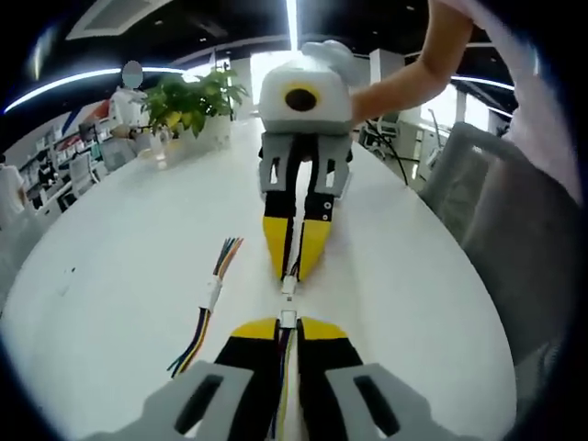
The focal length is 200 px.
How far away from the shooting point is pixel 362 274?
16.9 centimetres

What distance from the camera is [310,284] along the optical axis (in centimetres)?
16.3

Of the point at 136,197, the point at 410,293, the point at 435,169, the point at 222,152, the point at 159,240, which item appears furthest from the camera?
the point at 222,152

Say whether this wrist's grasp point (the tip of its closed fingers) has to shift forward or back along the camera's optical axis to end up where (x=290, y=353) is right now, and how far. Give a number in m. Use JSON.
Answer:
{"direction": "back", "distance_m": 0.020}

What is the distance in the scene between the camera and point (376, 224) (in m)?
0.229

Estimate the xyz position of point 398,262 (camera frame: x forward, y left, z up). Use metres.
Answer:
(0.177, -0.109, -0.036)

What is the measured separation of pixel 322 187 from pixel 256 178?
22.9 cm

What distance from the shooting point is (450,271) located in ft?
0.515

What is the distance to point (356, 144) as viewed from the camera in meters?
0.578

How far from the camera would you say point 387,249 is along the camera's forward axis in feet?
0.631

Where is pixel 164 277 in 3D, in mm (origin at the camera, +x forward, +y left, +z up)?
(167, 134, -52)

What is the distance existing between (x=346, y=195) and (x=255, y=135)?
62.2 centimetres

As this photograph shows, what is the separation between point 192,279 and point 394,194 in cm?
31.8

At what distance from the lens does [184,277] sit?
169mm

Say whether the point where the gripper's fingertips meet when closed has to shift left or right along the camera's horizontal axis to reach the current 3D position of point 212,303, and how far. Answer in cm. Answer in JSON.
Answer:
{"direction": "left", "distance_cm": 6.4}

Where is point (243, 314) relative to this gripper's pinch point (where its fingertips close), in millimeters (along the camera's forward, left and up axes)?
(15, 37, -19)

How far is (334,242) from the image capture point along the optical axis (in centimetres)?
20.6

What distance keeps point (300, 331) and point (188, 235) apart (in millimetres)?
192

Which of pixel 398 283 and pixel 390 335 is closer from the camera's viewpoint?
pixel 390 335

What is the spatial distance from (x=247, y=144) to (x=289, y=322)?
0.626m

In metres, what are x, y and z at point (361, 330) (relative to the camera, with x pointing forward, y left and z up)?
(0.125, -0.052, -0.077)

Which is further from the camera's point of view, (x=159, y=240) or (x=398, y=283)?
(x=159, y=240)

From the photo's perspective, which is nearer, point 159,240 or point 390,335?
point 390,335

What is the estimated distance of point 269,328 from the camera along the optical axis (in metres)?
0.094

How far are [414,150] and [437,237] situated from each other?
12.501 ft

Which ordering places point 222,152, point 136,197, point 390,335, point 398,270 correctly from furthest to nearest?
1. point 222,152
2. point 136,197
3. point 398,270
4. point 390,335

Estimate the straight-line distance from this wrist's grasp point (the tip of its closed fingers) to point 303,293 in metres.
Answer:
0.034
